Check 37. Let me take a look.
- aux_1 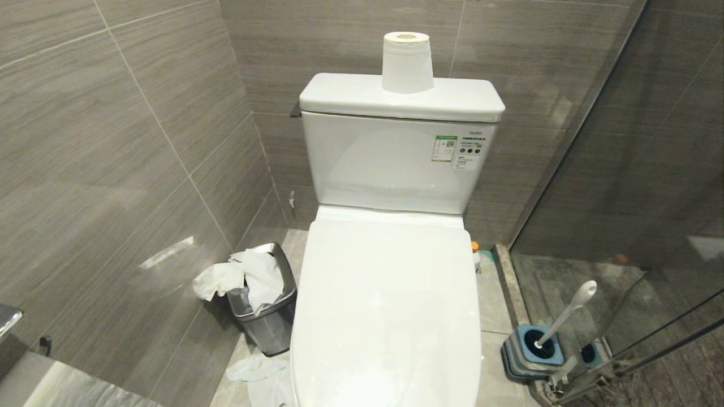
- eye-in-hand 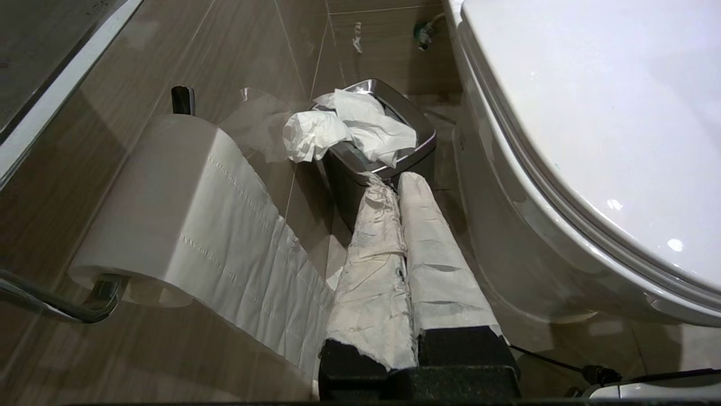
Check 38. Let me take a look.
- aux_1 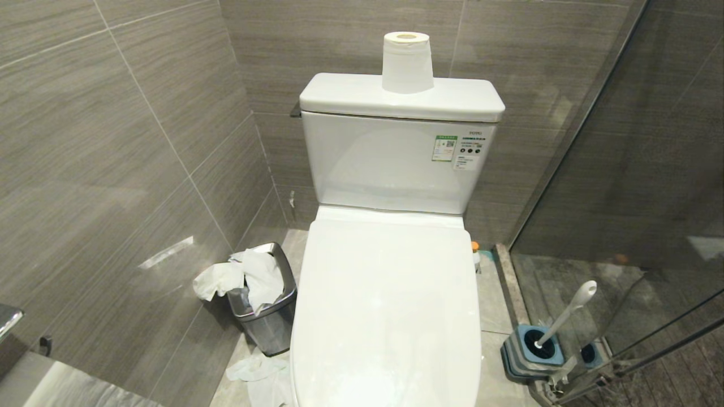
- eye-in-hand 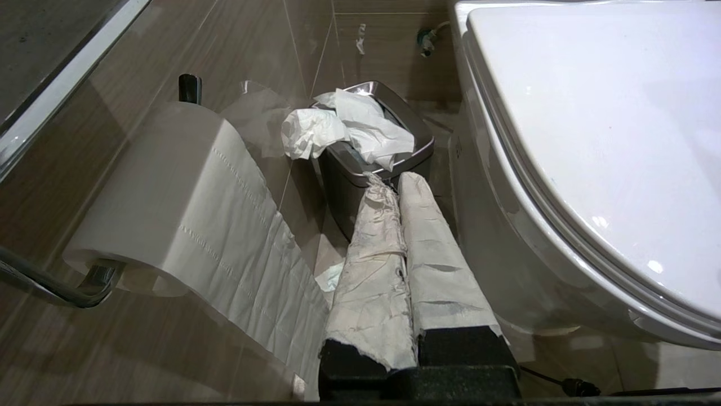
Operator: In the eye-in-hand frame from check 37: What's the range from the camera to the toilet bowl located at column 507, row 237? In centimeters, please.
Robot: 64.2 centimetres.
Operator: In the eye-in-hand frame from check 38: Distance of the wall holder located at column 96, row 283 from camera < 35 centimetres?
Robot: Yes.
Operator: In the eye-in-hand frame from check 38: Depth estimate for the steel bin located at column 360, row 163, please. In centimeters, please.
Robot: It's roughly 62.1 centimetres from the lens.
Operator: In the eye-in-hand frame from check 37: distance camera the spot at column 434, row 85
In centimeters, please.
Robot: About 111.0 centimetres from the camera.
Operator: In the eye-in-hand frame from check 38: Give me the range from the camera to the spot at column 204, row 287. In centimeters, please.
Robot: Depth: 21.3 centimetres.
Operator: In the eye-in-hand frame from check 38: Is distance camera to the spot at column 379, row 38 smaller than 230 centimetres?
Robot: Yes.
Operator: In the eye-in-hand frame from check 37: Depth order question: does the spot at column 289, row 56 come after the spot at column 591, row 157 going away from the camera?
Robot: Yes.
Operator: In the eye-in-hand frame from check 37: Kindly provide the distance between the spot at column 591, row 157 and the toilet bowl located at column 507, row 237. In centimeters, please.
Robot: ~29.0 centimetres
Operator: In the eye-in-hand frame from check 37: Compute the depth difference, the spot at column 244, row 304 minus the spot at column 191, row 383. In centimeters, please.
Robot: That's about -10.2 centimetres.
